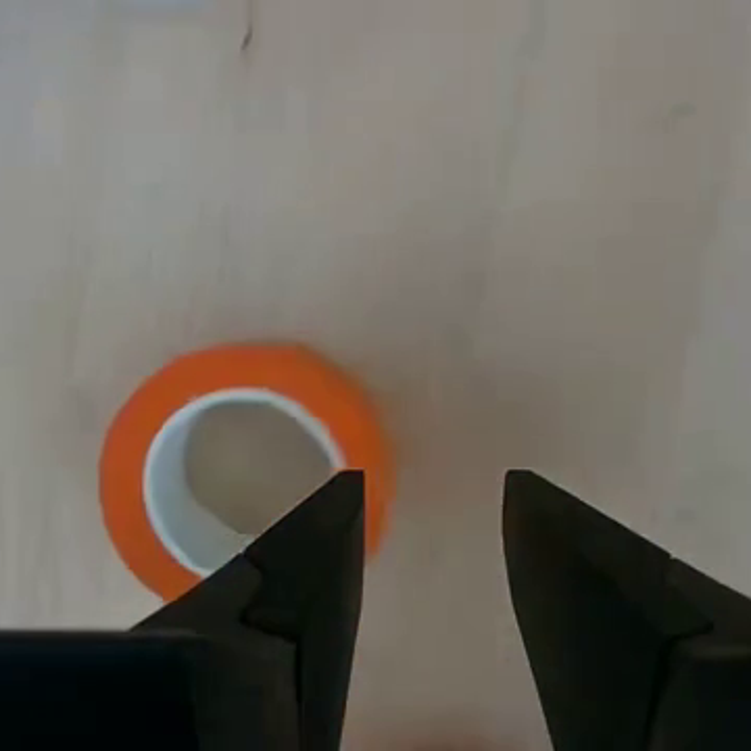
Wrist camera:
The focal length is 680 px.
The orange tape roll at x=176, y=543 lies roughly 6.5 centimeters from the fingertips.
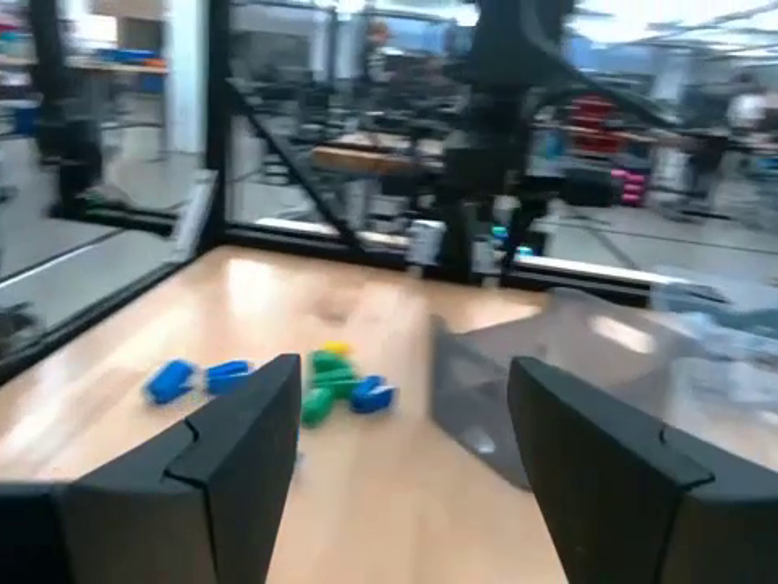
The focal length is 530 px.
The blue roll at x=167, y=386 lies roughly 34.1 centimeters from the fingertips.
